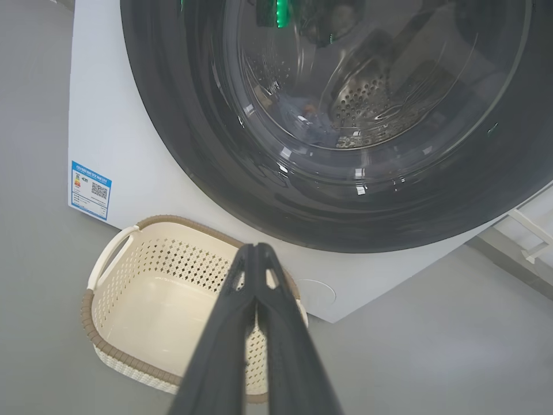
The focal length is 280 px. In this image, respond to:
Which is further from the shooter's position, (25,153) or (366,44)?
(25,153)

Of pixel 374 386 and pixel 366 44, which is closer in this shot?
pixel 366 44

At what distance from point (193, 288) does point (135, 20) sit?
0.431 m

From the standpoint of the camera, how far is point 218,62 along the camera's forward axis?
0.305 meters

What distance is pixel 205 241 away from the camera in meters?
0.470

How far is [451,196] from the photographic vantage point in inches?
13.02

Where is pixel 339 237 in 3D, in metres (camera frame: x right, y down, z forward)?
(0.084, 0.040, 0.384)

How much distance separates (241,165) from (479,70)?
0.268 metres

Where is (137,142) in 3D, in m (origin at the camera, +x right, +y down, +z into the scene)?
(-0.188, -0.088, 0.374)

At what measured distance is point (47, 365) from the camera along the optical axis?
346 mm

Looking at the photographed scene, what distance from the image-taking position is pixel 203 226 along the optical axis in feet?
1.497

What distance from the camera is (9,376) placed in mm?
318

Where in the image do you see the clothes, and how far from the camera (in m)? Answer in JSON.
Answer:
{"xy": [307, 123], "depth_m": 0.349}

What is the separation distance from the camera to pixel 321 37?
29.0 cm

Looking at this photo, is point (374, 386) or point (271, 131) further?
point (374, 386)

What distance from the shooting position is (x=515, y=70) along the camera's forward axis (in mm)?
262

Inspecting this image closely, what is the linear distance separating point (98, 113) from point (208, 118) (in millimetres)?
160

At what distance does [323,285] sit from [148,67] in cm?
44.0
